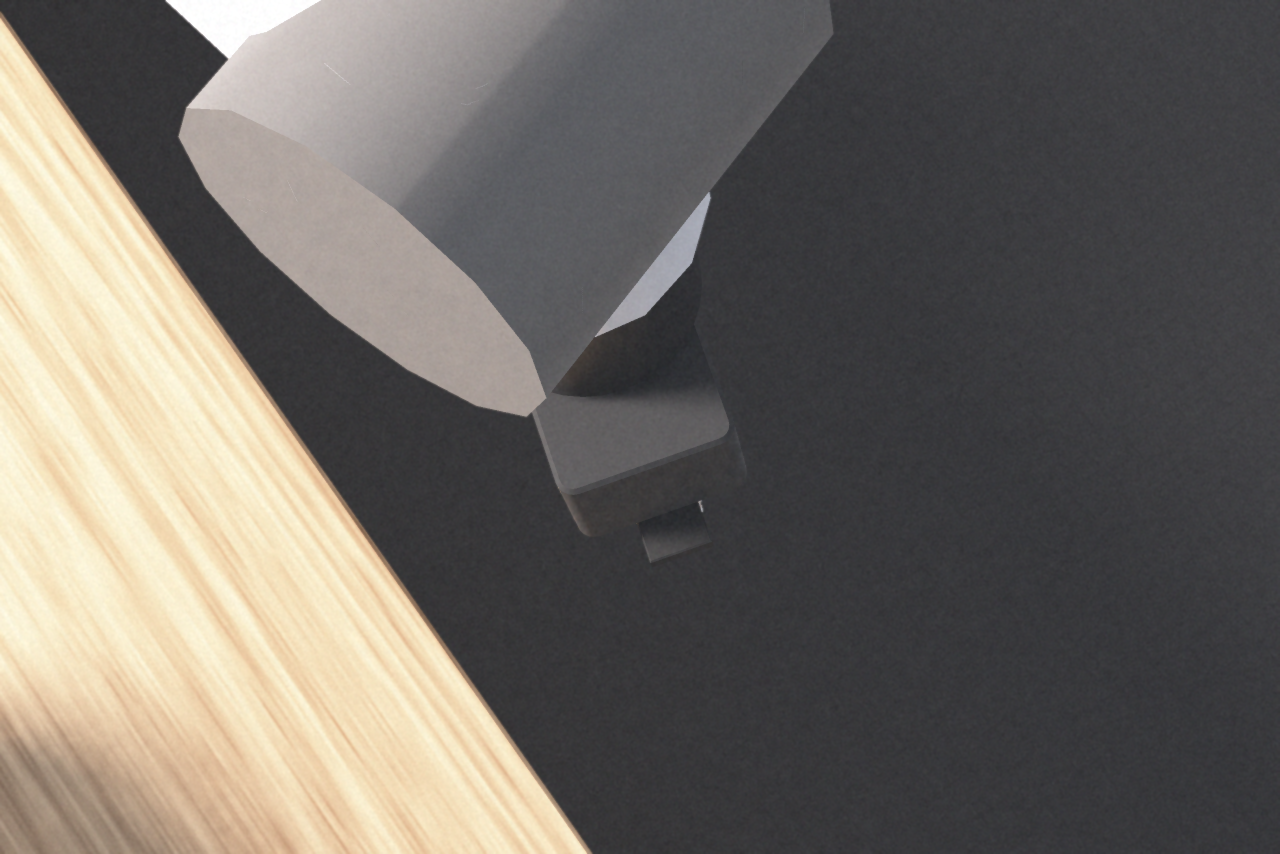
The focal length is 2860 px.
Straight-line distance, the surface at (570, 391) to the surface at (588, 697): 115 cm.
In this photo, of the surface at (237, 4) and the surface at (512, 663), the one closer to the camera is the surface at (237, 4).
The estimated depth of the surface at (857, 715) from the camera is 192 cm.
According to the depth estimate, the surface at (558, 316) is 62 cm from the camera.
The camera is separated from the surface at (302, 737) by 116 cm.
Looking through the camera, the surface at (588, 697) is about 191 cm away.
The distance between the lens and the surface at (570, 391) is 77 cm.
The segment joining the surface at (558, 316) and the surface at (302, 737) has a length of 57 cm.
